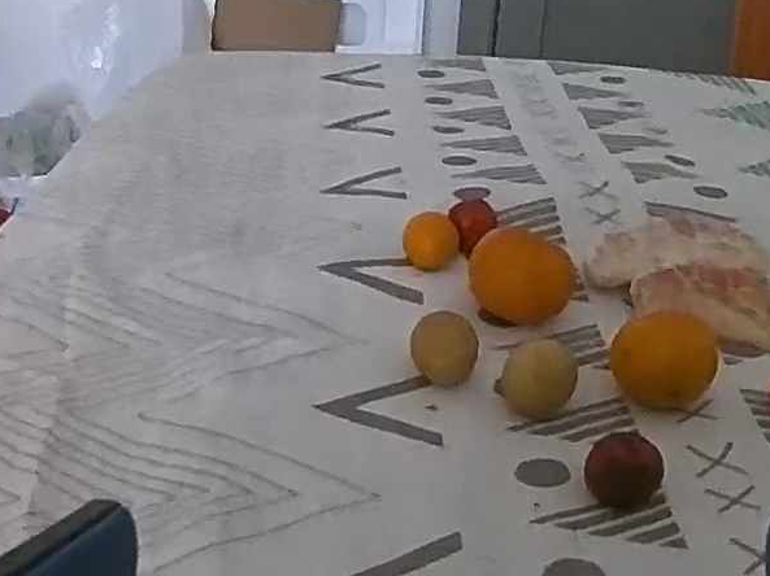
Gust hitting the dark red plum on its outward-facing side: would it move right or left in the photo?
Left.
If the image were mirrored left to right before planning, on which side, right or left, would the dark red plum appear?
Left.
